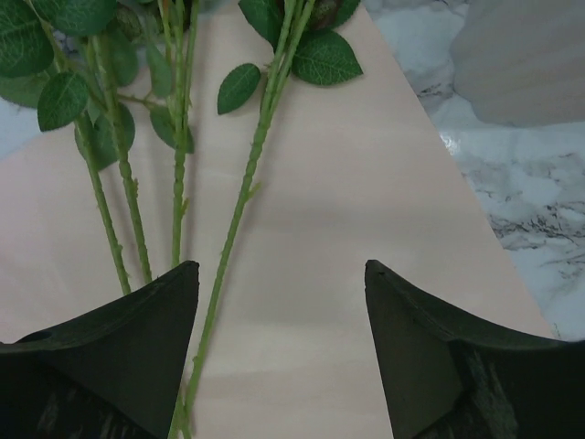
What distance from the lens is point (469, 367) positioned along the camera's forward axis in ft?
0.195

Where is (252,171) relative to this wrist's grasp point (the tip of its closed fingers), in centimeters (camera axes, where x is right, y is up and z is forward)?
(-1.8, 4.8, 5.5)

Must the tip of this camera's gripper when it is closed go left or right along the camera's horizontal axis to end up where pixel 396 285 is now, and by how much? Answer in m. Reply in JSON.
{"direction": "right", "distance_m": 0.037}

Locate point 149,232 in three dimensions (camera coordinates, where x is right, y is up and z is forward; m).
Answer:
(-0.092, -0.007, 0.227)

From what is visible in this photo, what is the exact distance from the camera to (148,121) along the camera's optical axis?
0.214m

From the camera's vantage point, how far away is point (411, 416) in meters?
0.091

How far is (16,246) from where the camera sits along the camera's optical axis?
0.757 feet

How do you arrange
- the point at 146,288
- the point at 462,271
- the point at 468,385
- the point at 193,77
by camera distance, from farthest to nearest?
the point at 462,271, the point at 193,77, the point at 146,288, the point at 468,385

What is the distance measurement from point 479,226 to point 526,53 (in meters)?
0.111

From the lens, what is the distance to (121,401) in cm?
8.3

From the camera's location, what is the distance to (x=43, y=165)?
0.220 metres

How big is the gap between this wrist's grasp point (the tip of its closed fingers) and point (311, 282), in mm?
88

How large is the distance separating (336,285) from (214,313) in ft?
0.270

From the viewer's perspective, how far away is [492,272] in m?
0.231

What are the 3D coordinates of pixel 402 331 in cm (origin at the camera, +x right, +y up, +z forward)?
(2.9, -3.0, 9.7)

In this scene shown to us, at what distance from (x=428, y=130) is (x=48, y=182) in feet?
0.772

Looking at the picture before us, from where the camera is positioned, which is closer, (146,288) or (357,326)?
(146,288)

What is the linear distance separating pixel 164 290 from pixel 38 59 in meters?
0.121

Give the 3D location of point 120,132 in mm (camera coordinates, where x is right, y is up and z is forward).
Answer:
(-91, 47, 186)

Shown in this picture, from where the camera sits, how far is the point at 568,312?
236mm

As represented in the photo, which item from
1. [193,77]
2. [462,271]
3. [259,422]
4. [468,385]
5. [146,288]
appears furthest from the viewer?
[259,422]

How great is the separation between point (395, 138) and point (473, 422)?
6.93 inches

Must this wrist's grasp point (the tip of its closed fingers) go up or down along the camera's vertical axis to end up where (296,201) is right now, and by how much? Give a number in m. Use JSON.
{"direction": "up", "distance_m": 0.032}

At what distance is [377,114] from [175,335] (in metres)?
0.164

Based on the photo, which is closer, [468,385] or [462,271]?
[468,385]

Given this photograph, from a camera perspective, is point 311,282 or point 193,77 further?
point 311,282

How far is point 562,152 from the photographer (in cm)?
21.5
